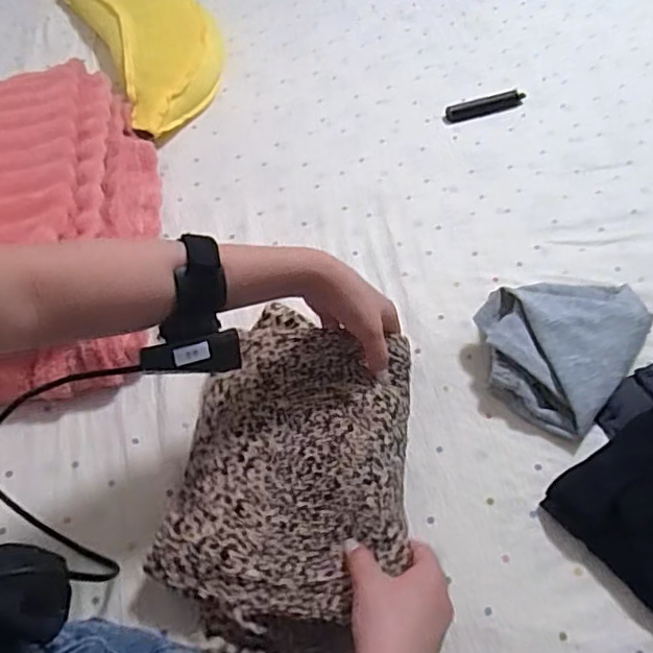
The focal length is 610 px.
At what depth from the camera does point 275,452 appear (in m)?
0.543

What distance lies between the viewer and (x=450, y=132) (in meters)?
0.833

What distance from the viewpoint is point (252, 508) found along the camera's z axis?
516 millimetres

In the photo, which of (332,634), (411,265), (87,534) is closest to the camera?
(332,634)

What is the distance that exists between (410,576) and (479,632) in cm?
9.6

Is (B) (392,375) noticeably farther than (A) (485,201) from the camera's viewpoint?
No

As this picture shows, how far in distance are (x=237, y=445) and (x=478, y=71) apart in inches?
27.73

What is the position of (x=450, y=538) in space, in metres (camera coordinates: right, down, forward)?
(0.106, 0.178, 0.526)

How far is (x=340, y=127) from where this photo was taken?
84.2 cm

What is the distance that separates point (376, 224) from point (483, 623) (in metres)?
0.434

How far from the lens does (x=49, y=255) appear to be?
38.0 centimetres

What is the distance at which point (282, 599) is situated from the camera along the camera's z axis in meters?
0.474

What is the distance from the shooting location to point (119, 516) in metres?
0.557

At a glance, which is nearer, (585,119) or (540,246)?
(540,246)

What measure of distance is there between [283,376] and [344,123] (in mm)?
437

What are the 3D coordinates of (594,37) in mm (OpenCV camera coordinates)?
(454, -492, 951)

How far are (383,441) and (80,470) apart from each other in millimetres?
274

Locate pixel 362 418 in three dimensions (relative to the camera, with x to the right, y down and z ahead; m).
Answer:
(0.032, 0.078, 0.533)

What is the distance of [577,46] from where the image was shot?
3.082ft

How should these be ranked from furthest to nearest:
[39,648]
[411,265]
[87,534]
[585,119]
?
[585,119] > [411,265] > [87,534] > [39,648]

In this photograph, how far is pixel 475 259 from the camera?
0.692 meters

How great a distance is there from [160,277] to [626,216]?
0.578m

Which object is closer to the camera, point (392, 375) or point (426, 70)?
point (392, 375)
